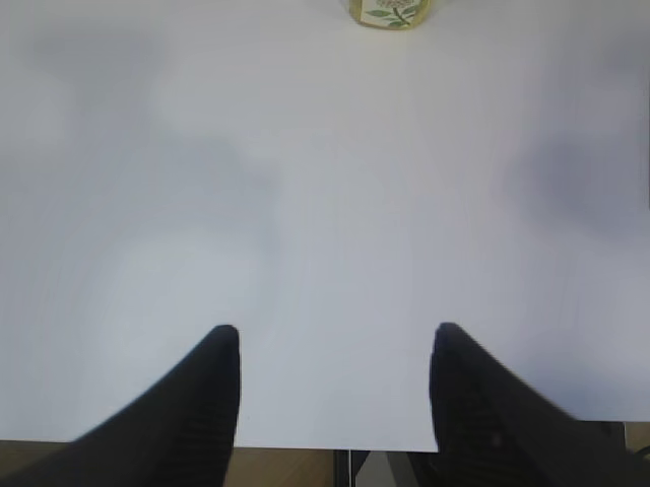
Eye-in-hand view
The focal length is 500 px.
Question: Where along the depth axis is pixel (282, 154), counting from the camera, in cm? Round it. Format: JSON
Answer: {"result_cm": 38}

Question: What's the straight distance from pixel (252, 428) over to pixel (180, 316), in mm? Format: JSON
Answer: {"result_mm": 97}

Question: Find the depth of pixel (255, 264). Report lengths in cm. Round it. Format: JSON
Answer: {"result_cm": 37}

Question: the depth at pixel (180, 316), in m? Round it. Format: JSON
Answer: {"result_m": 0.37}

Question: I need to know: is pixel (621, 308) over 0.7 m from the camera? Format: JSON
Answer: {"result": false}

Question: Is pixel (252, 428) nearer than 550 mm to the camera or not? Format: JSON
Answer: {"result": true}

